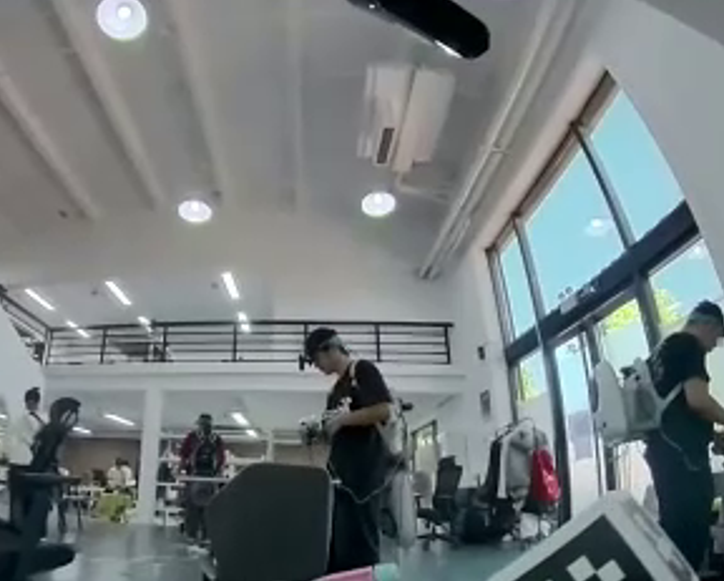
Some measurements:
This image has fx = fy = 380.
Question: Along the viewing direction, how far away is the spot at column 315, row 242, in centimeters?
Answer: Around 673 cm

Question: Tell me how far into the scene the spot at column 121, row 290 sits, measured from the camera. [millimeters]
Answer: Around 6220 mm

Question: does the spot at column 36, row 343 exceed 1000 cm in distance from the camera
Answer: No

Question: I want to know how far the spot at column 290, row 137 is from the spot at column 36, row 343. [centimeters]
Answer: Around 555 cm

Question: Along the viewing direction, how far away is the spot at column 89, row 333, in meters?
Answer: Around 5.82 m

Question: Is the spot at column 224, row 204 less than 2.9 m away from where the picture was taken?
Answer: No

